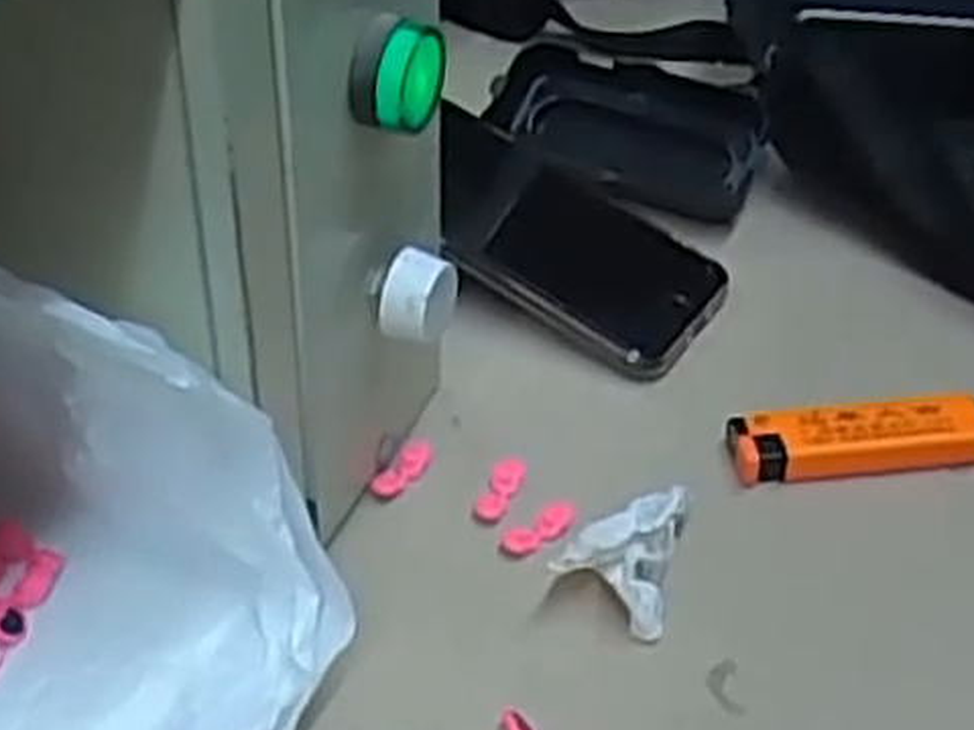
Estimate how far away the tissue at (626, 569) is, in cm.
41.9
